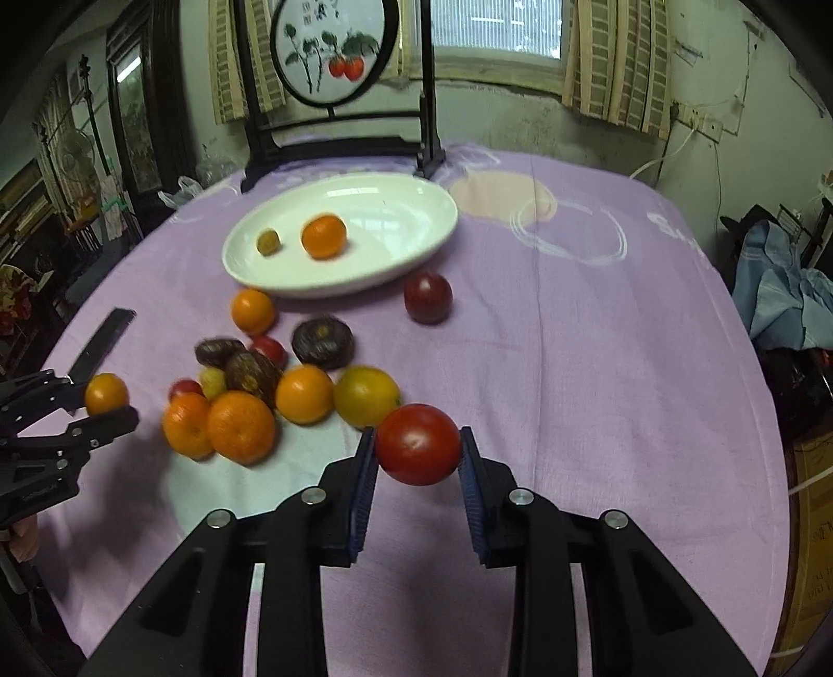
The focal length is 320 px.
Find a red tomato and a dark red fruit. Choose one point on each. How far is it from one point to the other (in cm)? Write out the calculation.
Red tomato: at (418, 444), depth ≈ 10.3 cm
Dark red fruit: at (428, 298), depth ≈ 23.3 cm
Difference in the image plane ≈ 7.1 cm
Depth difference = 23.3 - 10.3 = 13.0 cm
Straight-line distance = √(difference in the image plane² + depth difference²) = √(7.1² + 13.0²) = 14.8 cm
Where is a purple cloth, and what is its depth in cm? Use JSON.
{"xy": [599, 365], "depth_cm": 21.5}
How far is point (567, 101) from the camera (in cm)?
62.5
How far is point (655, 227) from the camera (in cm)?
33.9
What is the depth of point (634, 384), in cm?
20.1
